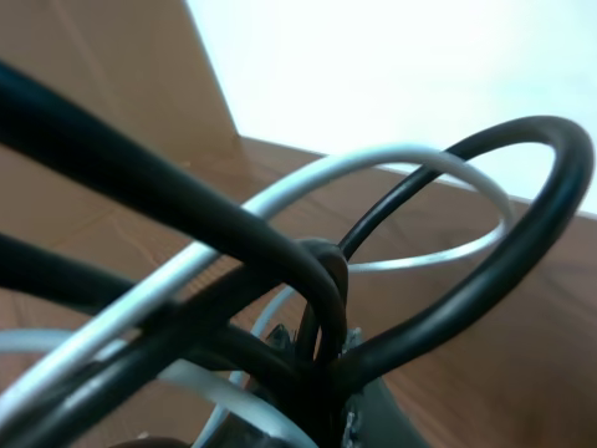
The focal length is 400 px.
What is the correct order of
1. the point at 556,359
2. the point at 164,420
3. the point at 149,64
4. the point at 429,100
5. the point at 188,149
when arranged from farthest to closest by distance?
the point at 188,149
the point at 149,64
the point at 429,100
the point at 164,420
the point at 556,359

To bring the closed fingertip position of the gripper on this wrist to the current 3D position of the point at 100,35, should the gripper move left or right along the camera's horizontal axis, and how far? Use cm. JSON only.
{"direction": "left", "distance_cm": 35.6}

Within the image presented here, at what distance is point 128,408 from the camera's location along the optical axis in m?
0.413

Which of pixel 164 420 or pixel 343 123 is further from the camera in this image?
pixel 343 123

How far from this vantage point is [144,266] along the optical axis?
0.618 m

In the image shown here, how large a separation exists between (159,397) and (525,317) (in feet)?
1.197

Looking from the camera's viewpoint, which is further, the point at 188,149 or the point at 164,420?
the point at 188,149

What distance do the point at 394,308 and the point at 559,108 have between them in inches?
10.40

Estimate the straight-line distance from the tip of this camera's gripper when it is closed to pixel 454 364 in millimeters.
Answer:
302

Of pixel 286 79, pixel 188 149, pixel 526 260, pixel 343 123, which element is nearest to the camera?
pixel 526 260

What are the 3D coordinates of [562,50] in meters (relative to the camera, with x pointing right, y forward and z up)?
(0.250, 0.372, 0.164)

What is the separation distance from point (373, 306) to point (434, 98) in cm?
27.4

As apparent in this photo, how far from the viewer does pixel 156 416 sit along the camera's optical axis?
1.303 ft

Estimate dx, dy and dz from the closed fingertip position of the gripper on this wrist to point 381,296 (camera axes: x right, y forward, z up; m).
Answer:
(0.088, 0.341, -0.044)

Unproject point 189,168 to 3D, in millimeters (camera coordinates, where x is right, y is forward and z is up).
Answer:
(-235, 879, 120)

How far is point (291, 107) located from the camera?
741 millimetres

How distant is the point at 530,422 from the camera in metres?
0.296

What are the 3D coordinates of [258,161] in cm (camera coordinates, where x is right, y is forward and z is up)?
(-8.0, 80.9, 12.6)

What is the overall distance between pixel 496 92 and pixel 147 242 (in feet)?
1.821

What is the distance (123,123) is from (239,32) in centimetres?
28.4

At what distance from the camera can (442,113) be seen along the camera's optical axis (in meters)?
0.510

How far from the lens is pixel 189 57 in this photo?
2.733ft

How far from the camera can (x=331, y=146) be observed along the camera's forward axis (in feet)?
2.356

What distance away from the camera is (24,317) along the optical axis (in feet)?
1.967

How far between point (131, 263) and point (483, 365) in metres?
0.520

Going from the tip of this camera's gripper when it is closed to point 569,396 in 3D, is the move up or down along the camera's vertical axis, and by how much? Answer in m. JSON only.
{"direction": "down", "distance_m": 0.098}

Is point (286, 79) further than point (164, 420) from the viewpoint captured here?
Yes
